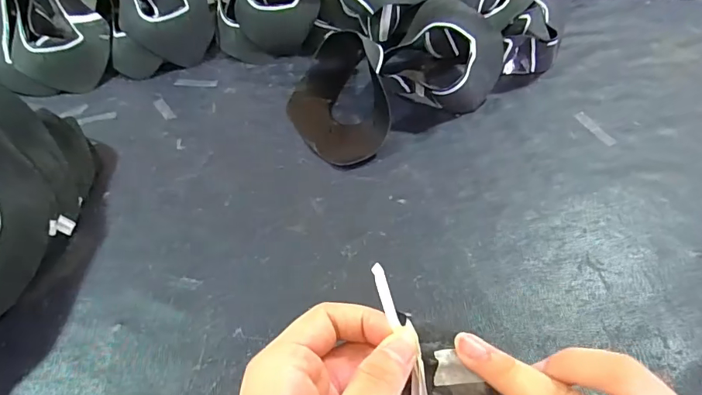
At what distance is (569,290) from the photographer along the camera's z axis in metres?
0.417

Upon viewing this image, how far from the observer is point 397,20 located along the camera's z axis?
75.5 cm

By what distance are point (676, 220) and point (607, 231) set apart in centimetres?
7.3

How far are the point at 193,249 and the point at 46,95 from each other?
0.448 m

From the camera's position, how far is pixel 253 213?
0.509m

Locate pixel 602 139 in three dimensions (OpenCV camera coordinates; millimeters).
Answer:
(324, -74, 579)

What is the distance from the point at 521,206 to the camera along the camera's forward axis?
0.497 metres

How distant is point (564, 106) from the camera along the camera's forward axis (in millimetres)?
636

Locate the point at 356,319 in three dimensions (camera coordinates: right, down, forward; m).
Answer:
(0.002, 0.053, 0.196)

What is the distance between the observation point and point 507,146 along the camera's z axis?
0.567 metres

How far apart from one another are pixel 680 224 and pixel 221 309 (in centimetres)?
46.7

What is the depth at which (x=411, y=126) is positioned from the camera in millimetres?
626

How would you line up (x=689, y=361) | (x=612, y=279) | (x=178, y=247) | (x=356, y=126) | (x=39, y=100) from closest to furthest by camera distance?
(x=689, y=361) → (x=612, y=279) → (x=178, y=247) → (x=356, y=126) → (x=39, y=100)

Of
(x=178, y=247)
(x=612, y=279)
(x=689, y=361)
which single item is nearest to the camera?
(x=689, y=361)

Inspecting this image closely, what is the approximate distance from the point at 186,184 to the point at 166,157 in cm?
6.5

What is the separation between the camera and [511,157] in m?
0.553

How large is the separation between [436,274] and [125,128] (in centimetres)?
48.0

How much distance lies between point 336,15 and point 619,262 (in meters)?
0.652

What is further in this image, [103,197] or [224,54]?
[224,54]

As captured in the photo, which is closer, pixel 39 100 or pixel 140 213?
pixel 140 213

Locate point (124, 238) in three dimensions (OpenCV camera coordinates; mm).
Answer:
(-247, 45, 490)

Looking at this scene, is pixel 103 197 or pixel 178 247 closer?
pixel 178 247

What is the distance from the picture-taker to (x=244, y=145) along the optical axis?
59.8 cm
